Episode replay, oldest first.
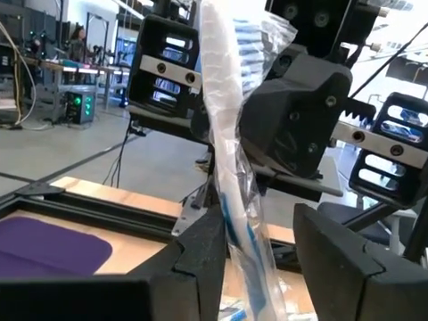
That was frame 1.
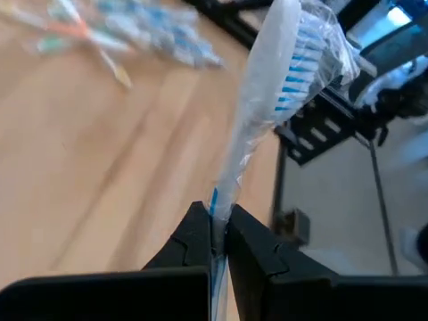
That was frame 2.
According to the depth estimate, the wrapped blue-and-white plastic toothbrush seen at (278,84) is 0.1 m from the camera.
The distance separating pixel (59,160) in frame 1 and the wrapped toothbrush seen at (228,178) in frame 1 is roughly 3.4 m.
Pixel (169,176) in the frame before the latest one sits 3.1 m from the camera.
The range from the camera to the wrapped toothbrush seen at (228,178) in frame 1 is 0.1 m.
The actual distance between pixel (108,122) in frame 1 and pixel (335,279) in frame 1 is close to 5.3 m.
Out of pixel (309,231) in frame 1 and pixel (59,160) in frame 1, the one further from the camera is pixel (59,160) in frame 1.
